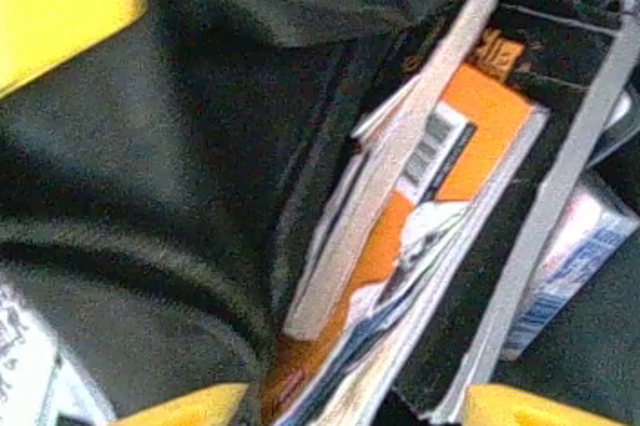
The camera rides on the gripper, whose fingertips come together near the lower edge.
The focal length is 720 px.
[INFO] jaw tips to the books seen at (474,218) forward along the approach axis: 13.3 centimeters.
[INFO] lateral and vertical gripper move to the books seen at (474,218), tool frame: Right by 3.9 centimeters, then down by 4.9 centimeters.
